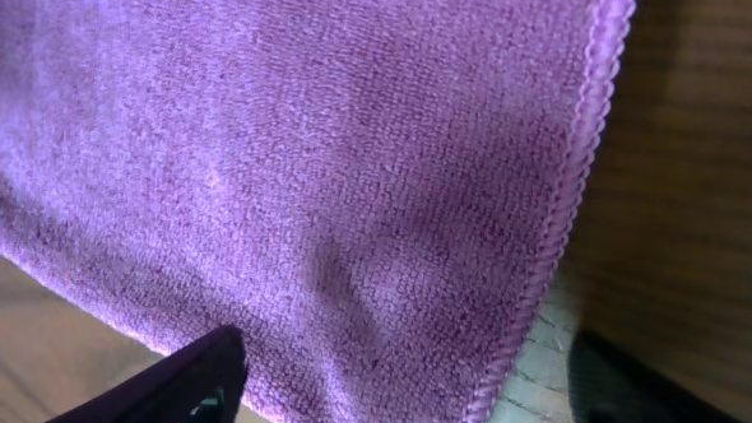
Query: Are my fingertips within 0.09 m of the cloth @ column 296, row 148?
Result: yes
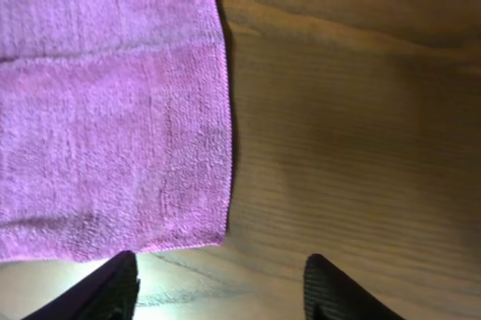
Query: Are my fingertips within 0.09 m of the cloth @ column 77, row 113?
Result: no
